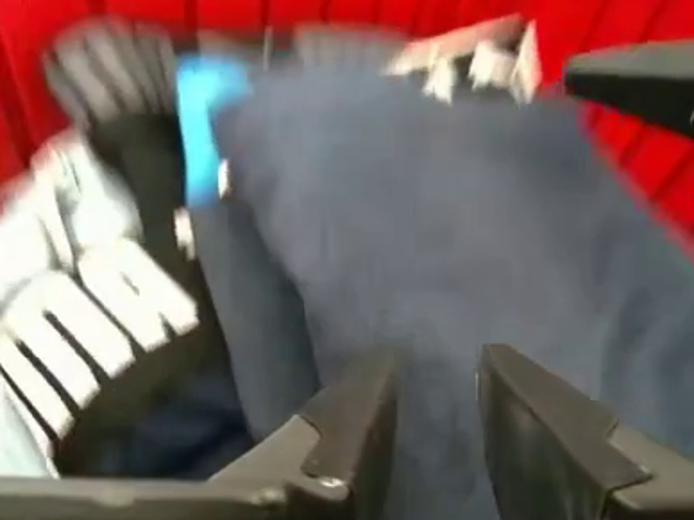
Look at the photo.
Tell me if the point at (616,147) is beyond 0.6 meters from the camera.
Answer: No.
